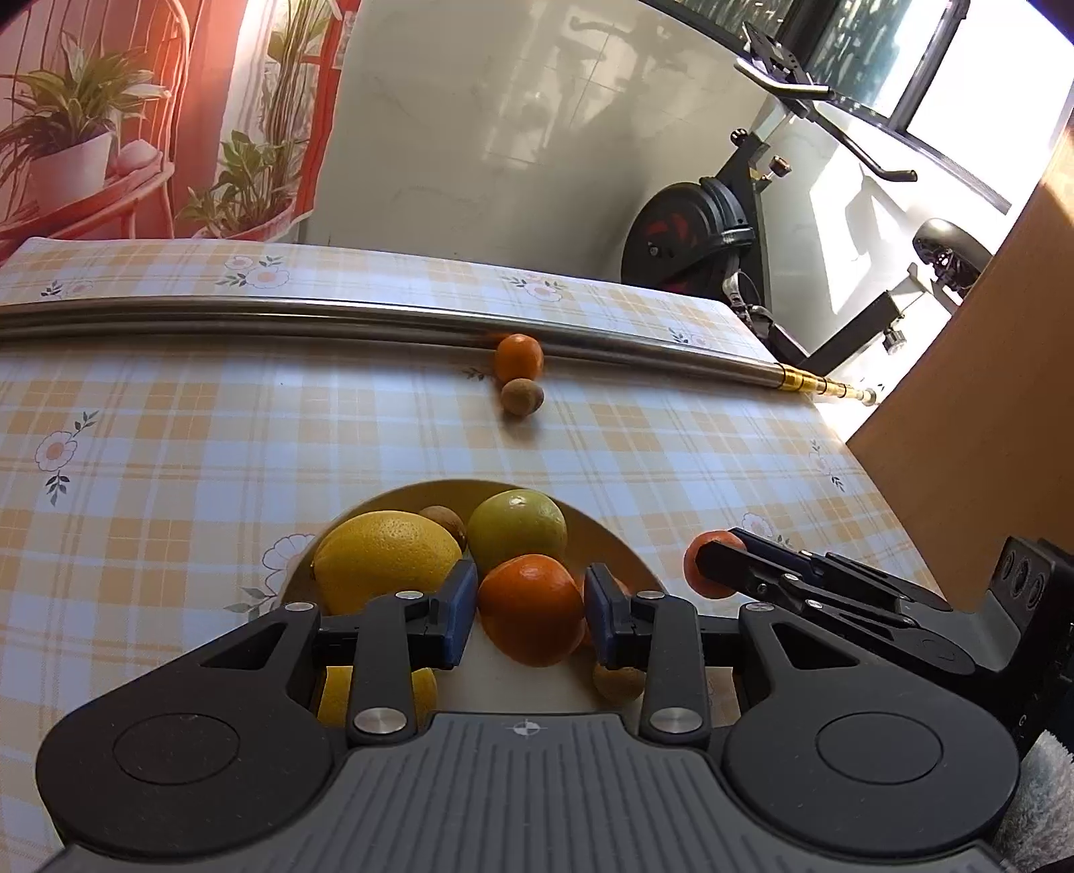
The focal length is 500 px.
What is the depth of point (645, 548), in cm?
30.1
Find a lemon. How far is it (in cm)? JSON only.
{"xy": [386, 561], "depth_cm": 17.9}
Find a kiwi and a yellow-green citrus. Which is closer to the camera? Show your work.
Kiwi: at (522, 397), depth ~ 33.2 cm
Yellow-green citrus: at (517, 531), depth ~ 22.4 cm
Depths: 22.4 < 33.2
Answer: yellow-green citrus
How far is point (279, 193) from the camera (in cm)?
87.5
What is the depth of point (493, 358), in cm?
35.3
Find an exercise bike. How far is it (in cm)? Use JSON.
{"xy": [712, 236], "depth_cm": 110.3}
